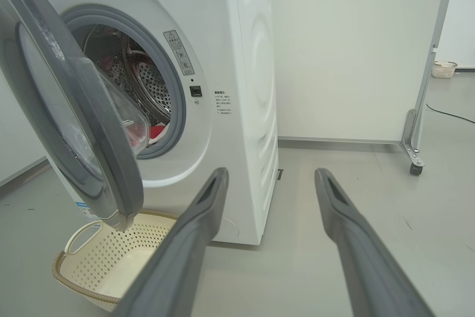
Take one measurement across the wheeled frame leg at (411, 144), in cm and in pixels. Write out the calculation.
Physical size ≈ 25.2 cm
Opposite edges: (407, 115), (415, 174)
Size in pixels = sqrt((415 - 407)^2 + (174 - 115)^2) = 60 px
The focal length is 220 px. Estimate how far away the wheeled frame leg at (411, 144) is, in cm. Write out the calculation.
Distance = focal length * physical size / size in pixels = 220 * 25.2 / 60 = 92.4 cm
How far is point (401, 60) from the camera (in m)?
0.822
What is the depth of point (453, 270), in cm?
56.7
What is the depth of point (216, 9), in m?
0.341
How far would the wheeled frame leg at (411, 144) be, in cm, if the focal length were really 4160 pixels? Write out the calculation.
Distance = focal length * physical size / size in pixels = 4160 * 25.2 / 60 = 1747.2 cm
